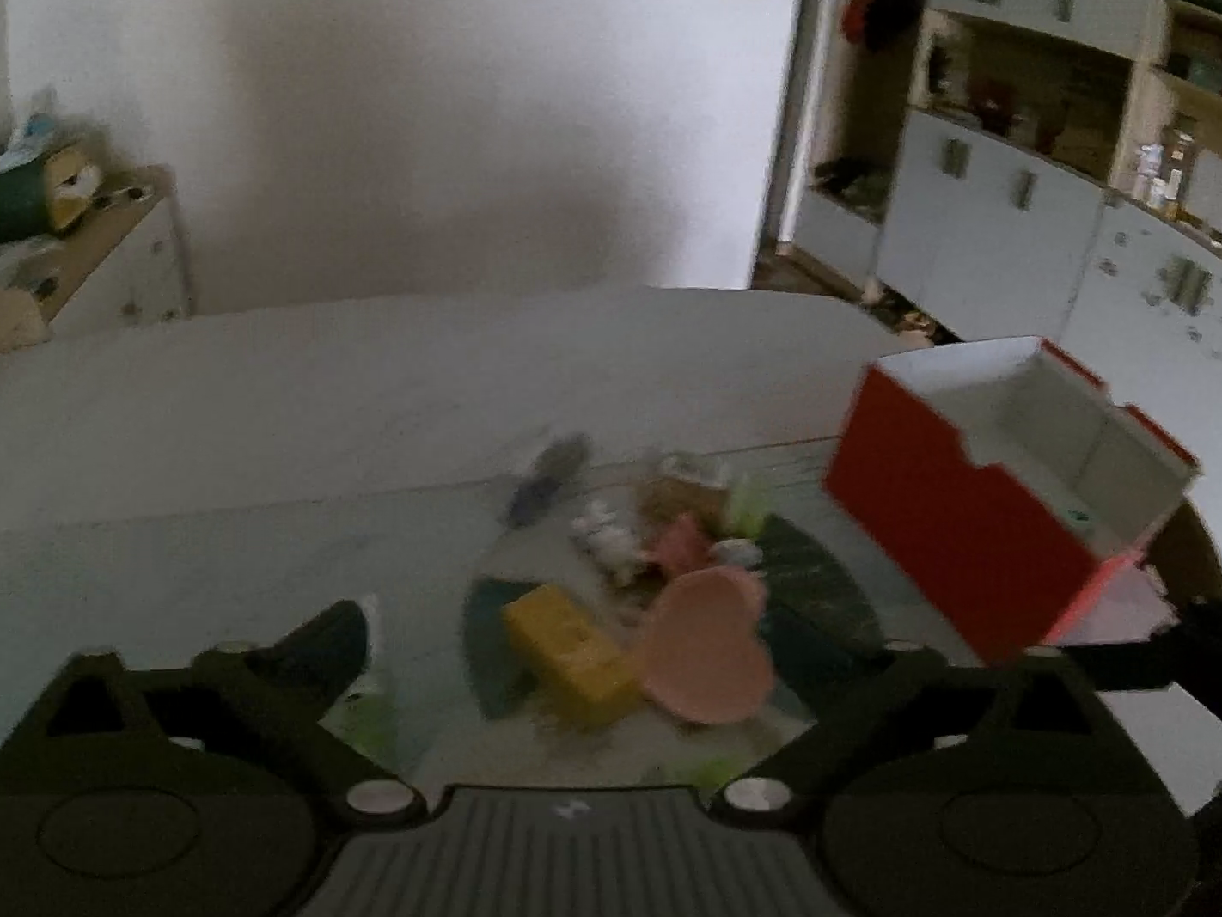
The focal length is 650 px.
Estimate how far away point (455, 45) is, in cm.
102.0
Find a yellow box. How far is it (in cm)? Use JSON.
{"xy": [588, 674], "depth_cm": 28.7}
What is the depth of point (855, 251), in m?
2.70
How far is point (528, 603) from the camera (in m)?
0.32
